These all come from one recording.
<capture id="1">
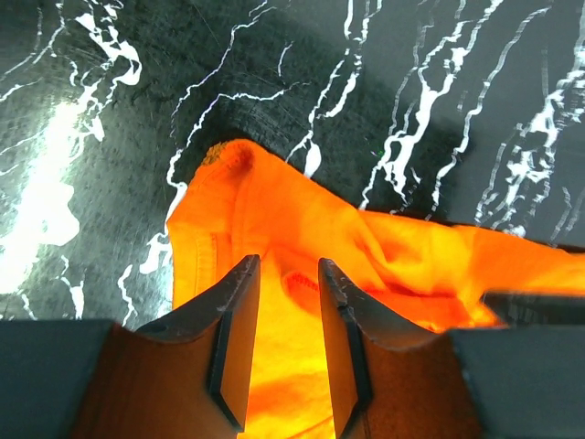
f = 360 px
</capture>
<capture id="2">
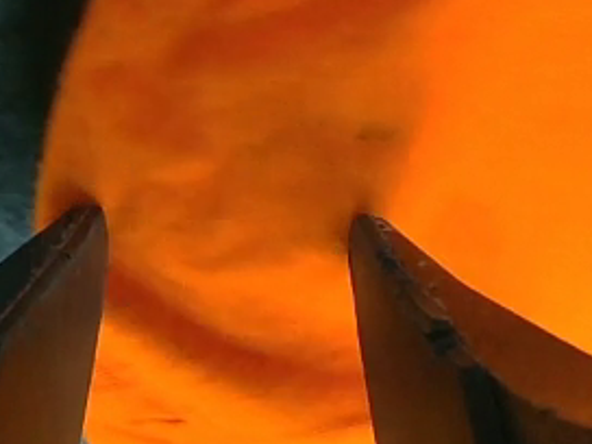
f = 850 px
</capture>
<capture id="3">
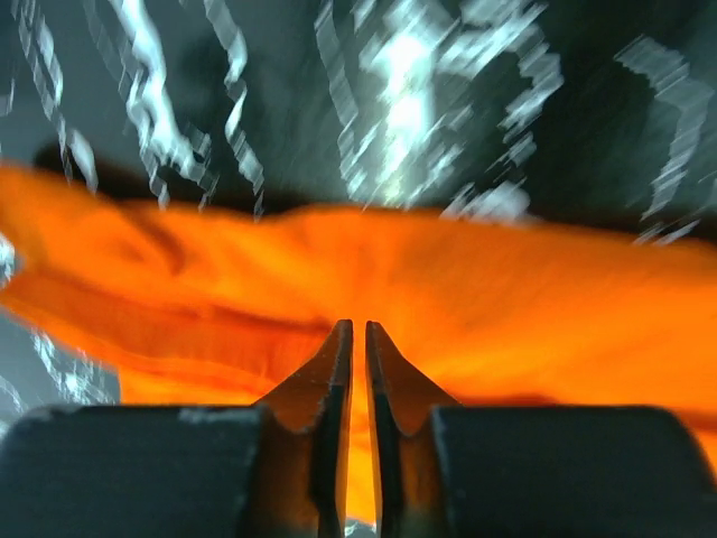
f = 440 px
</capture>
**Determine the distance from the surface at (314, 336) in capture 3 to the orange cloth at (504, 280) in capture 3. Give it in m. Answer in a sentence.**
The distance from the surface at (314, 336) in capture 3 to the orange cloth at (504, 280) in capture 3 is 0.081 m.

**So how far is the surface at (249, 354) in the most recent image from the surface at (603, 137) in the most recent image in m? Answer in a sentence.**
Going straight from the surface at (249, 354) in the most recent image to the surface at (603, 137) in the most recent image covers 0.149 m.

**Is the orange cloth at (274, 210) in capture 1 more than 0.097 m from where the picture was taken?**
Yes

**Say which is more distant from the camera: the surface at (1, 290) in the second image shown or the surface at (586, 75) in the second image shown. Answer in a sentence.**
Of the surface at (1, 290) in the second image shown and the surface at (586, 75) in the second image shown, the one farther from the camera is the surface at (586, 75) in the second image shown.

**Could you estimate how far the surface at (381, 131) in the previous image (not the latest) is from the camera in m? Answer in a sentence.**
The range from the camera to the surface at (381, 131) in the previous image (not the latest) is 0.150 m.

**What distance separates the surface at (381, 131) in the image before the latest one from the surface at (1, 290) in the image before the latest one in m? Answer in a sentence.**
The distance from the surface at (381, 131) in the image before the latest one to the surface at (1, 290) in the image before the latest one is 0.074 m.

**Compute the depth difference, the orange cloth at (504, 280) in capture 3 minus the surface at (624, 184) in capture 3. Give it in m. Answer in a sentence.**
The difference in camera distance, the orange cloth at (504, 280) in capture 3 minus the surface at (624, 184) in capture 3, is 0.021 m.

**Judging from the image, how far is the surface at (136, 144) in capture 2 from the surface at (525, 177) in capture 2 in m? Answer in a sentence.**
The straight-line distance between the surface at (136, 144) in capture 2 and the surface at (525, 177) in capture 2 is 0.075 m.

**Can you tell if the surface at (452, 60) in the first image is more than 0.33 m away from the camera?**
No

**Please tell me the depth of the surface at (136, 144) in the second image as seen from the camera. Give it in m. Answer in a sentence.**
The image puts the surface at (136, 144) in the second image at a depth of 0.141 m.

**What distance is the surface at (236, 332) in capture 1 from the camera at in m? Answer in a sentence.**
The estimated depth of the surface at (236, 332) in capture 1 from the camera is 0.101 m.

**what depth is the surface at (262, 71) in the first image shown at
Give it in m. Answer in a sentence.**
The surface at (262, 71) in the first image shown is at a depth of 0.175 m.

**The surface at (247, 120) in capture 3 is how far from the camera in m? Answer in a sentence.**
From the look of it, the surface at (247, 120) in capture 3 is 0.153 m from the camera.

